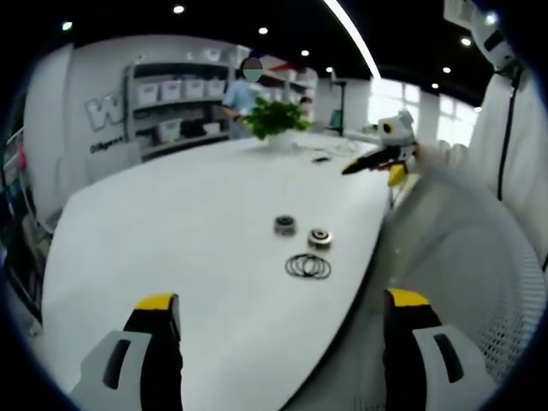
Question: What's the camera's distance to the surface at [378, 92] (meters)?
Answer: Roughly 3.598 m from the viewpoint.

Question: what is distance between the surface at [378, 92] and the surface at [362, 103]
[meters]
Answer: Straight line: 0.614 m.

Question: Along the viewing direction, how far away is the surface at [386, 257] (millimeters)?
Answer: 281 mm from the camera.

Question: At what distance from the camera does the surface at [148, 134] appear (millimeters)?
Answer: Maybe 1891 mm.

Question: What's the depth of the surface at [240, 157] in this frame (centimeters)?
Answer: That's 83.4 cm.

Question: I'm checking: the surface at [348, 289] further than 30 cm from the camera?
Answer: no

